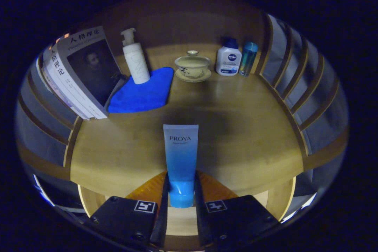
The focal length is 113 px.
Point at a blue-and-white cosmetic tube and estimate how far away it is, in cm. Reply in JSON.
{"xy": [180, 154], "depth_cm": 11.6}
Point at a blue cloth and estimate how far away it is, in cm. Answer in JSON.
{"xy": [143, 93], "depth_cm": 22.4}
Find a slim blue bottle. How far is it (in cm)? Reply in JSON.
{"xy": [248, 59], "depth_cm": 21.4}
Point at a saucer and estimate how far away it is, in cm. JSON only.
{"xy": [193, 79], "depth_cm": 24.5}
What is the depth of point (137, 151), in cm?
16.8
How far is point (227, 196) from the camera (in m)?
0.075
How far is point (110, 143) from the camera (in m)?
0.177
